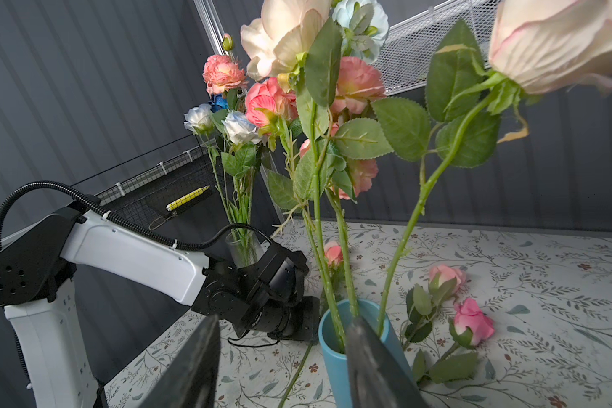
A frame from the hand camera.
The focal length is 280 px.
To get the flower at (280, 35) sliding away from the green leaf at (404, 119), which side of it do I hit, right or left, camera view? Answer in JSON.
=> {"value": "right"}
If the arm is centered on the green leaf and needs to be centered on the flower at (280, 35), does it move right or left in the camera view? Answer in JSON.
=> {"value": "left"}
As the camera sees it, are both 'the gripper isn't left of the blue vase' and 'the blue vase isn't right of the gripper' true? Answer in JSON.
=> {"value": "no"}
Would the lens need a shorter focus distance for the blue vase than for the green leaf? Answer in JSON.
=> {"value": "no"}
